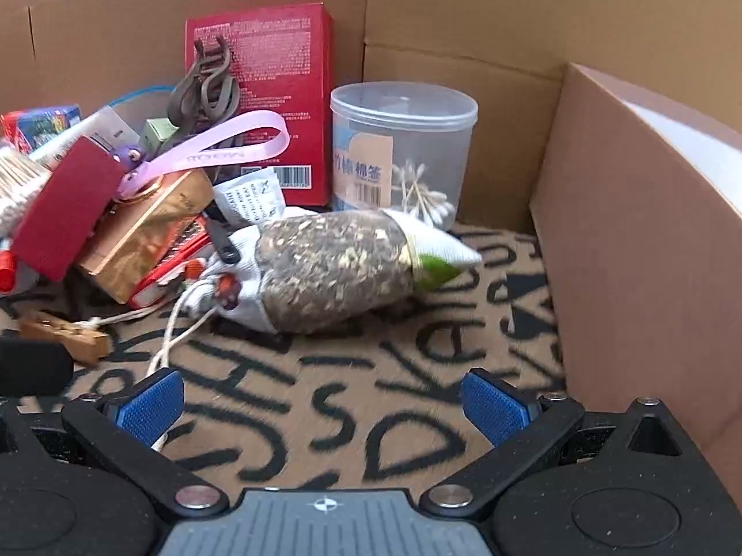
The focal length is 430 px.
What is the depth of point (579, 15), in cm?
22.0
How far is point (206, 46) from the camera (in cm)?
25.8
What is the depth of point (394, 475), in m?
0.14
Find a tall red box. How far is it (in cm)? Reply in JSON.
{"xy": [283, 47], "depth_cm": 25.2}
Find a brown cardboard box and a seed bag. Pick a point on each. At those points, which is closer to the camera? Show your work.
Brown cardboard box: pixel (654, 202), depth ≈ 12.2 cm
Seed bag: pixel (308, 273), depth ≈ 18.5 cm
Compare the depths: 12.2 < 18.5
Closer: brown cardboard box
